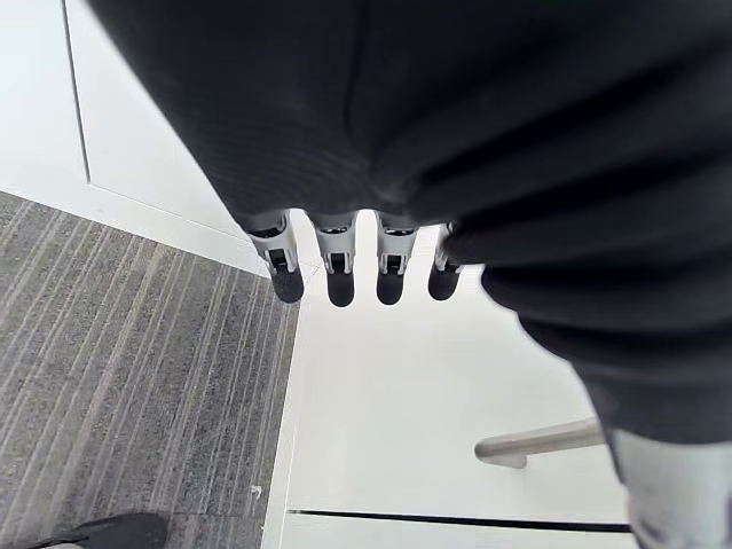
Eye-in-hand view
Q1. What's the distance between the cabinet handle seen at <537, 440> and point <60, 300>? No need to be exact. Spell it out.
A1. Six hundred fifty-four millimetres

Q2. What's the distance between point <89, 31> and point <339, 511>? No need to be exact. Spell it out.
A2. Five hundred eighty-one millimetres

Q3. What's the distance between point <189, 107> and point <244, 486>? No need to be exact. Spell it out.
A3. Six hundred twenty millimetres

